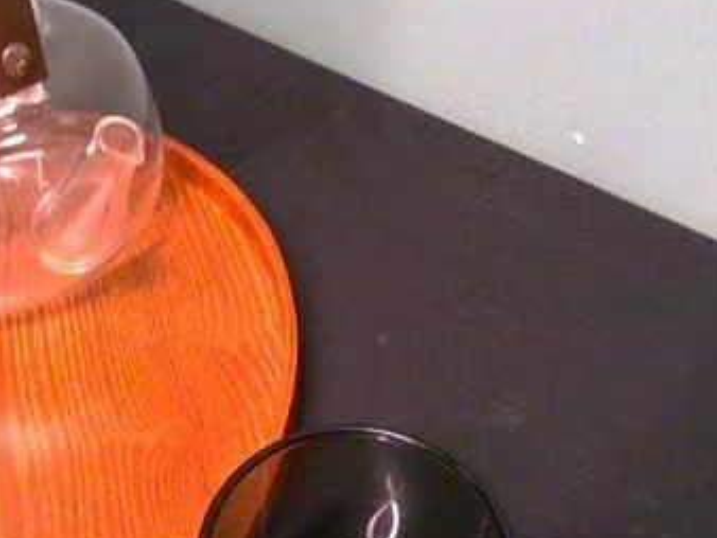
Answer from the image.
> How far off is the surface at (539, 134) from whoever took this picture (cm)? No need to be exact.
38 centimeters.
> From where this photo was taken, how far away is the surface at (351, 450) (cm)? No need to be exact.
19 centimeters.
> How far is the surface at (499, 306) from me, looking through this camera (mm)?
311 millimeters.
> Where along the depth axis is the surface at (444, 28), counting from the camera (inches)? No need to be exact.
15 inches.
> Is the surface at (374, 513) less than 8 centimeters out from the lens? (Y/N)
N.
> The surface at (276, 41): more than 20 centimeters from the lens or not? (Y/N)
Y.
